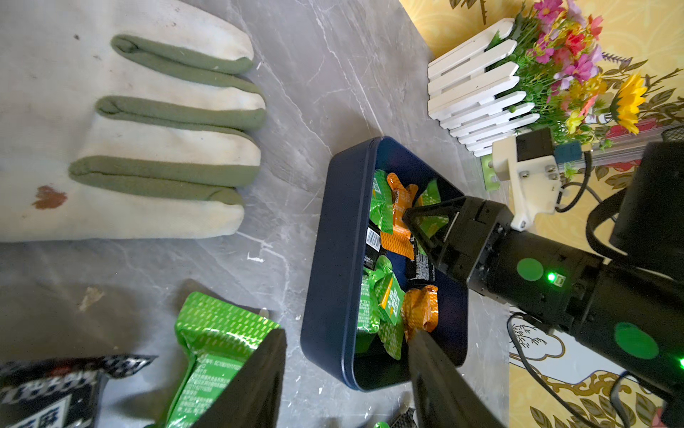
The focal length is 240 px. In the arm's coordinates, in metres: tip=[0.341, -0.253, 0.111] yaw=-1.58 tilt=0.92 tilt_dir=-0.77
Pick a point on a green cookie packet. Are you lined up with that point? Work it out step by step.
Green cookie packet: at (381, 197)
Where the gripper would land if lowered straight down: (245, 300)
Error right in the picture ≈ 0.124 m
Error up in the picture ≈ 0.083 m
Picture right, in the arm's axes = (cos(yaw), sin(yaw)) = (cos(-1.58), sin(-1.58)) = (-0.009, -1.000)
Picture up, in the arm's axes = (-sin(yaw), cos(yaw)) = (1.000, -0.009)
Move = error right × picture right + error up × picture up = 0.124 × (-0.009, -1.000) + 0.083 × (1.000, -0.009) = (0.082, -0.125) m
Goal = tip + move = (0.341, -0.253) + (0.082, -0.125) = (0.423, -0.378) m
Distance to move = √(0.082² + (-0.125)²) = 0.149 m
Lined up (within 0.02 m)? 0.149 ≥ 0.02, so no
